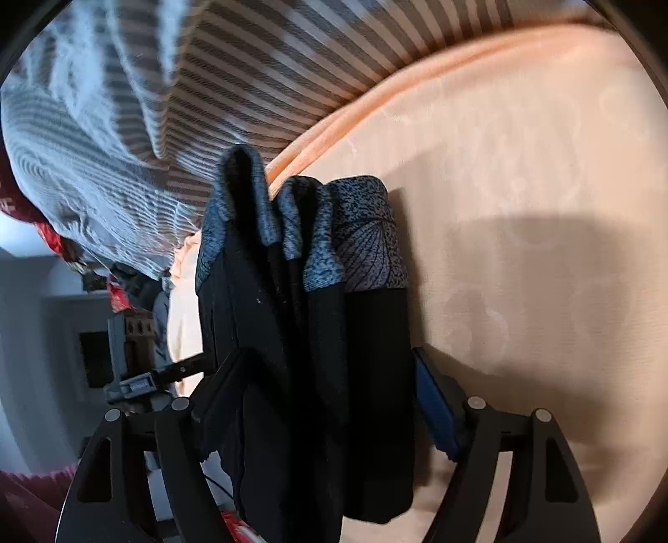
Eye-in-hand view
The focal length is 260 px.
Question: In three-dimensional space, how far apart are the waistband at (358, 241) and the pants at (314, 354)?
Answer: That's roughly 4.9 cm.

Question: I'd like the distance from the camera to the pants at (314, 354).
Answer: Estimated at 9.5 cm.

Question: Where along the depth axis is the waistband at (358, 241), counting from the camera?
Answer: The waistband at (358, 241) sits about 10.6 cm away.

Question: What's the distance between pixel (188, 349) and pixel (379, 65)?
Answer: Straight line: 54.9 cm.

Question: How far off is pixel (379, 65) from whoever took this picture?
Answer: About 11.1 cm.

